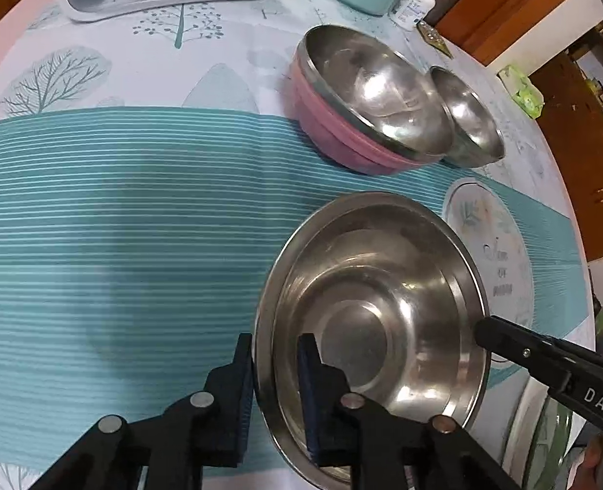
Say the depth of the surface at 144,359. Use millimetres. Return JSON. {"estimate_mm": 127}
I need to know which is nearer the camera, the surface at 298,137 or the surface at 349,453. Return JSON. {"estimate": "surface at 349,453"}
Where along the depth axis is the surface at 422,116, counting from the camera, in millimetres? Return JSON. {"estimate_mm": 205}
Estimate the camera's range to the surface at 363,252. Use millimetres. Return JSON. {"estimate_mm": 164}
what's the real distance the surface at 150,420 to the surface at 298,137
Use millimetres. Return JSON. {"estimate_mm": 195}
From where this photo was taken, how far away is the surface at 184,29, in millimetres? Return JSON. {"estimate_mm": 206}
What's the z-distance of the surface at 150,420 from the camera, in millimetres? Return JSON. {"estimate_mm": 65}
How far is the surface at 184,29 located from the surface at 363,252, in millimetres? Return JSON. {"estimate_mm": 247}
